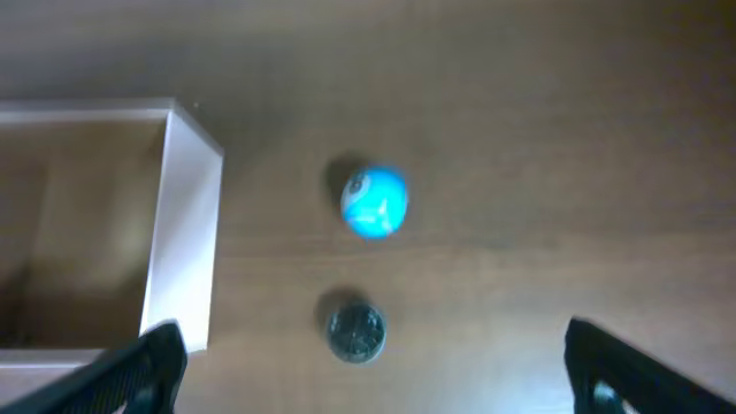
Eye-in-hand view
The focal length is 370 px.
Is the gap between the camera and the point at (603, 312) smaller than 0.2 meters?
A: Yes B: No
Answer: B
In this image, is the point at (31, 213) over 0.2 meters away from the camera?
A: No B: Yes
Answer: B
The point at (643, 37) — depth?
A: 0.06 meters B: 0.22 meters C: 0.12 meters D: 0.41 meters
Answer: D
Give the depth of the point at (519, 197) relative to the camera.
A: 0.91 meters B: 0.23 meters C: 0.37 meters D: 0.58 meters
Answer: C
